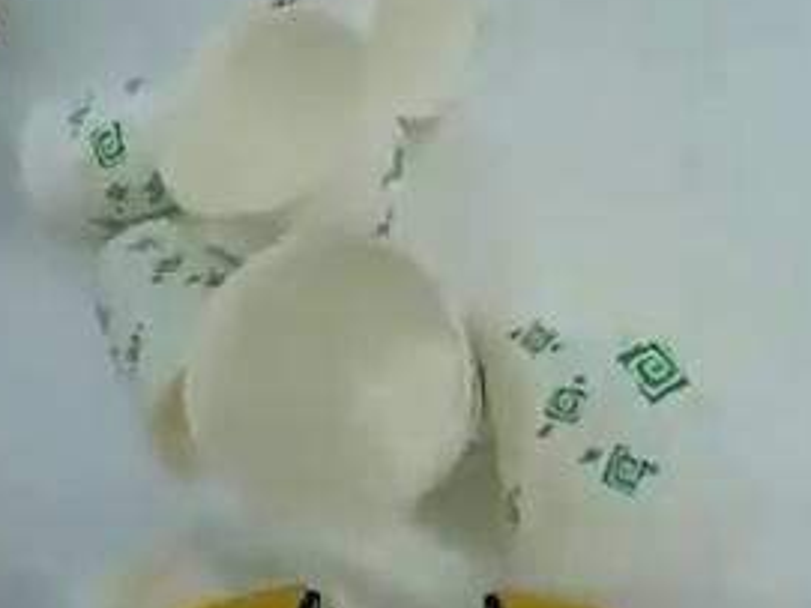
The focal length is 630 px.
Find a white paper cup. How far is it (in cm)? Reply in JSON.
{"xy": [327, 375], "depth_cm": 15.7}
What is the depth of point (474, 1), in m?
0.260
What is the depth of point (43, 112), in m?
0.244
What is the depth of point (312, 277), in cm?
15.7
